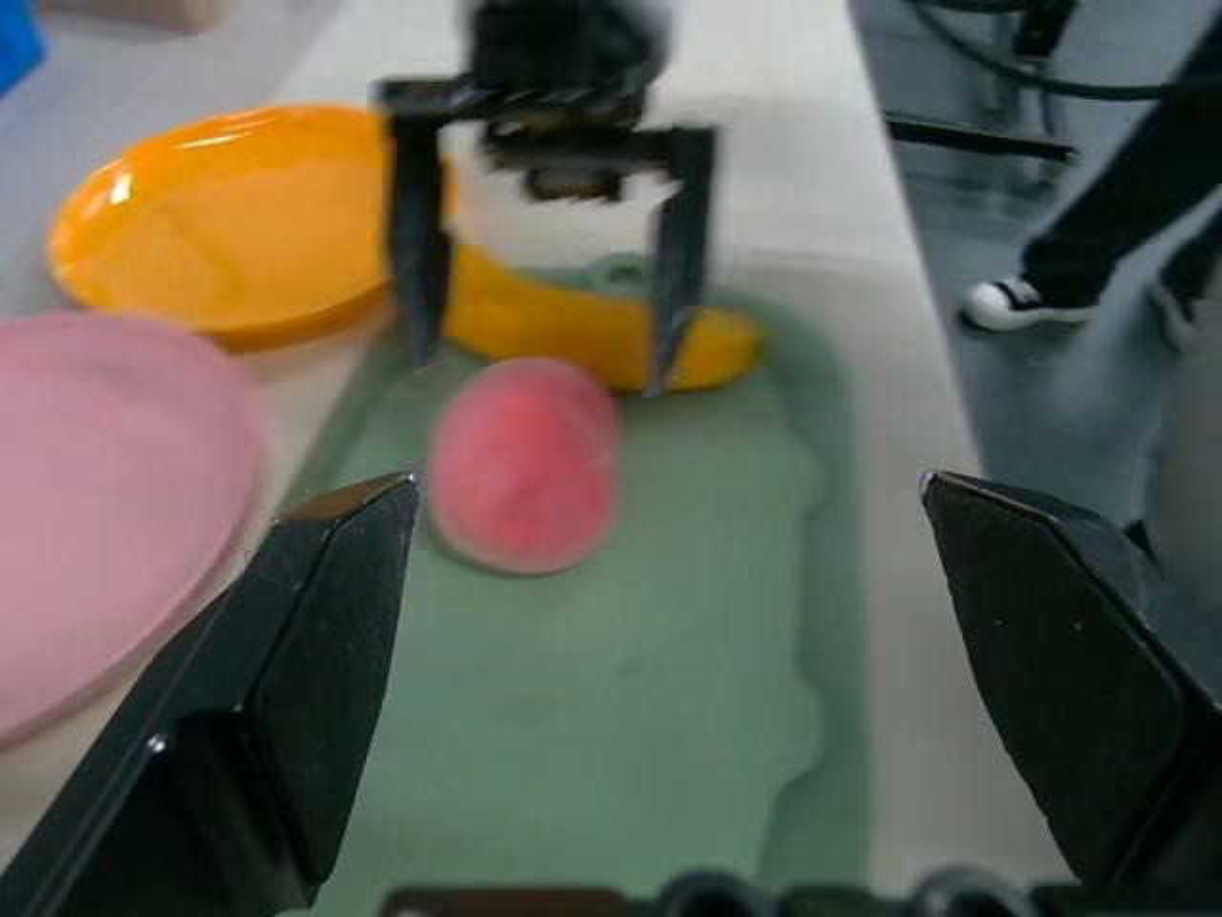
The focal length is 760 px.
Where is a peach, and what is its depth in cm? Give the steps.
Pixel: (520, 470)
Edge pixels: (515, 571), (530, 358)
Apparent size = √((530 - 515)² + (571 - 358)²) = 214 px
Real size ≈ 6.7 cm
Distance = focal length · real size / apparent size = 760 · 6.7 / 214 = 23.8 cm
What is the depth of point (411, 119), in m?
0.23
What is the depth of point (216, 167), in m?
0.41
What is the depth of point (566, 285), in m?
0.35
